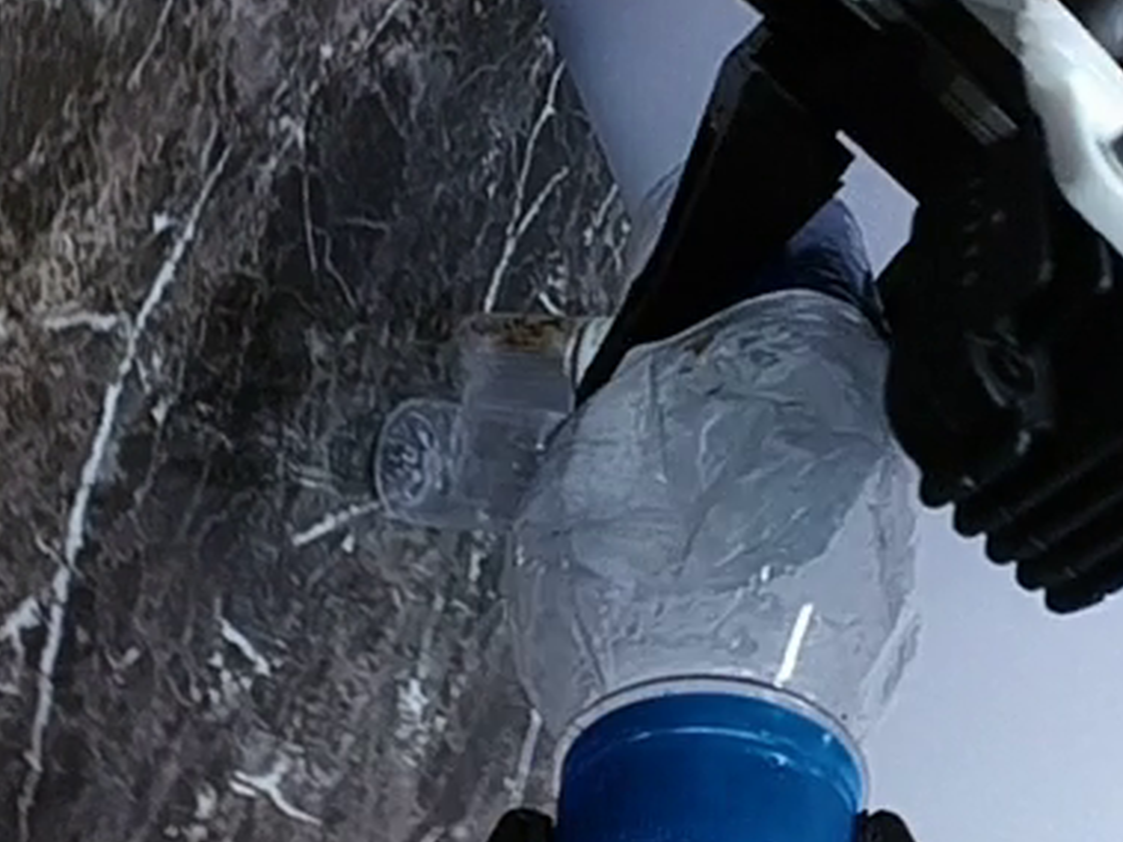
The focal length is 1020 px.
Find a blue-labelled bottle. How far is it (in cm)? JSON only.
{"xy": [709, 541], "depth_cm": 11.2}
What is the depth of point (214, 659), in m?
0.38
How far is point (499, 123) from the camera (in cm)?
57.7
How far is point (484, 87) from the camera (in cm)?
55.8
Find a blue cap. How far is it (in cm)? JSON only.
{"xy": [709, 807], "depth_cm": 8.1}
